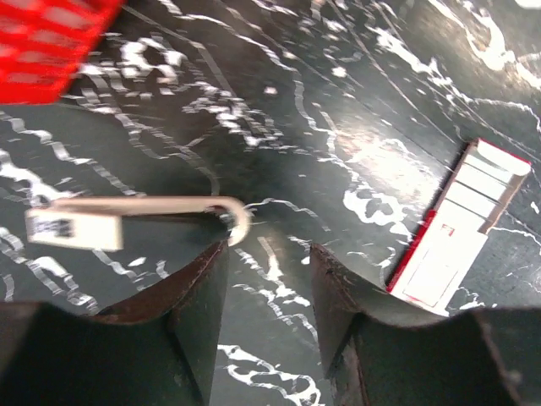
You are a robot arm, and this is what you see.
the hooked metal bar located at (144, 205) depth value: 22.9 centimeters
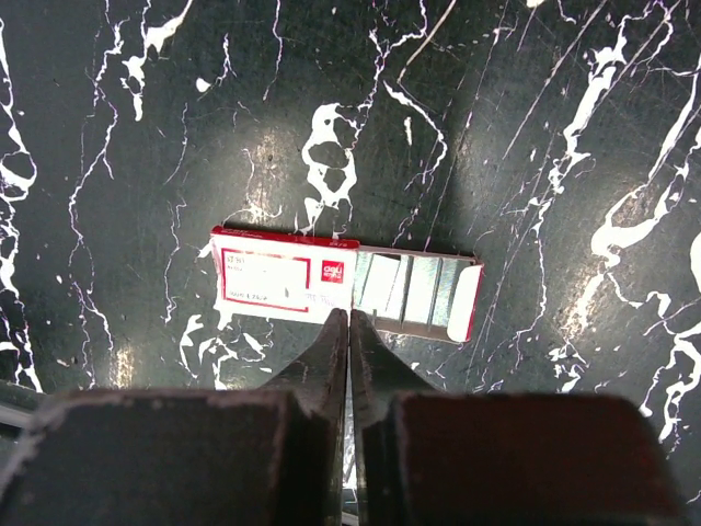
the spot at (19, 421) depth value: 27.6 centimeters
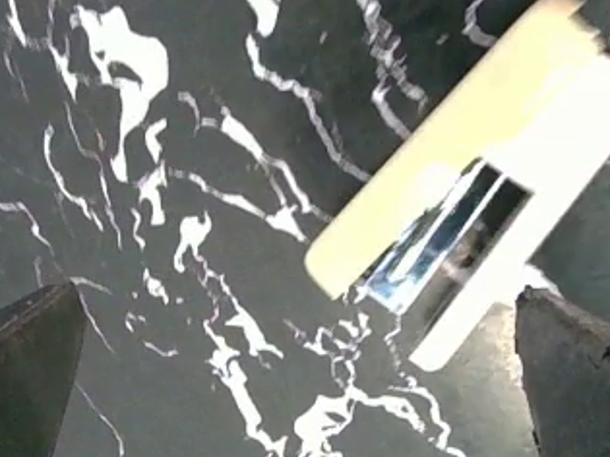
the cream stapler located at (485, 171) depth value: 20.7 centimeters
